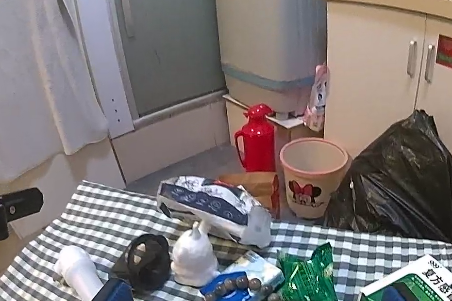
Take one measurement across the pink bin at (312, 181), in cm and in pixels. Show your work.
True span ≈ 29.1 cm
Edges: (289, 209), (324, 139)
Span in the image = √((324 - 289)² + (209 - 139)²) = 78 px
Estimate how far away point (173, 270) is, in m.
0.307
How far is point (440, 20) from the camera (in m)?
0.537
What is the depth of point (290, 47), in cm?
94.1
